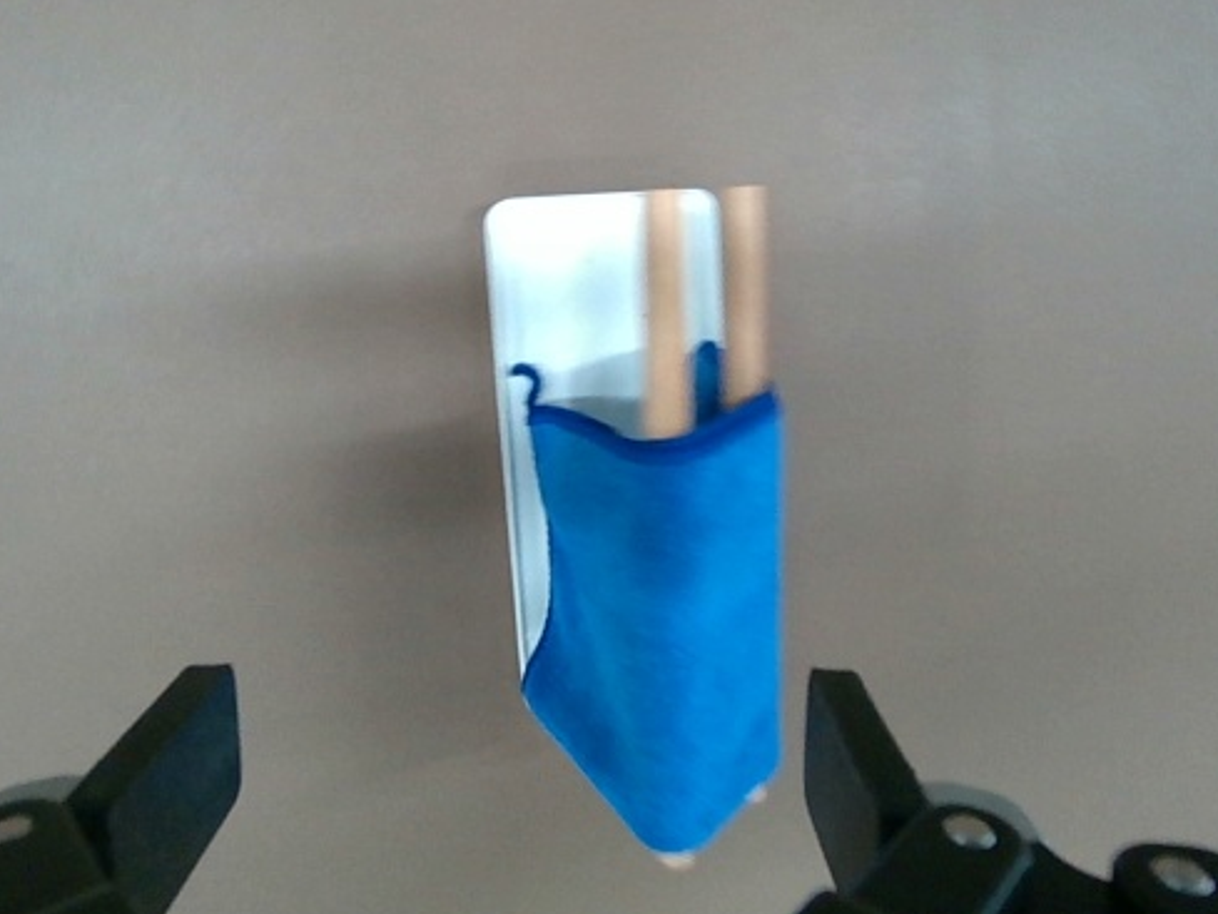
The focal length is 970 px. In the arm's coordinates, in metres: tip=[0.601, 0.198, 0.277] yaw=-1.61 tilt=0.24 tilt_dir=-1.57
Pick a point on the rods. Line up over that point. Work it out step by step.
Rods: pixel (745, 280)
Where the gripper would land: (411, 458)
Offset right in the picture ≈ 0.118 m
Offset up in the picture ≈ 0.078 m
Picture right, in the arm's axes = (cos(yaw), sin(yaw)) = (cos(-1.61), sin(-1.61)) = (-0.039, -0.999)
Picture up, in the arm's axes = (-sin(yaw), cos(yaw)) = (0.999, -0.039)
Move = offset right · picture right + offset up · picture up = 0.118 · (-0.039, -0.999) + 0.078 · (0.999, -0.039) = (0.073, -0.121) m
New position = tip + move = (0.601, 0.198) + (0.073, -0.121) = (0.674, 0.077) m
Length of the move = √(0.073² + (-0.121)²) = 0.141 m
Lined up to begin with (within 0.02 m)? 0.141 ≥ 0.02, so no
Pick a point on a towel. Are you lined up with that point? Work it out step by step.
Towel: pixel (661, 616)
Where the gripper would land: (411, 458)
Offset right in the picture ≈ 0.078 m
Offset up in the picture ≈ -0.041 m
Picture right, in the arm's axes = (cos(yaw), sin(yaw)) = (cos(-1.61), sin(-1.61)) = (-0.039, -0.999)
Picture up, in the arm's axes = (-sin(yaw), cos(yaw)) = (0.999, -0.039)
Move = offset right · picture right + offset up · picture up = 0.078 · (-0.039, -0.999) + (-0.041) · (0.999, -0.039) = (-0.044, -0.076) m
New position = tip + move = (0.601, 0.198) + (-0.044, -0.076) = (0.557, 0.122) m
Length of the move = √((-0.044)² + (-0.076)²) = 0.088 m
Lined up (within 0.02 m)? 0.088 ≥ 0.02, so no
